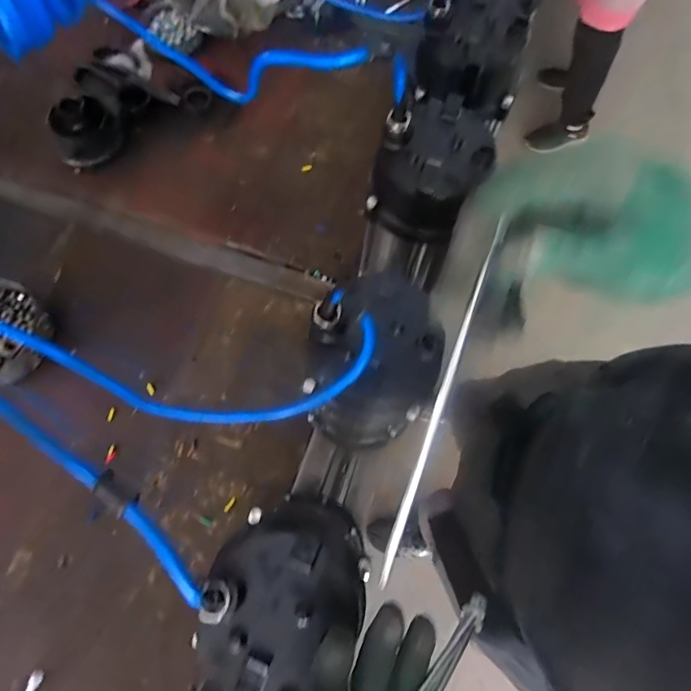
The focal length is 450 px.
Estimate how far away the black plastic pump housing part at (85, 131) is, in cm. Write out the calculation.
Opposite edges: (49, 129), (125, 129)
Actual size ≈ 11.4 cm
Size in pixels = 125 - 49 = 76 px
Distance from the camera = focal length * actual size / size in pixels = 450 * 11.4 / 76 = 67.5 cm
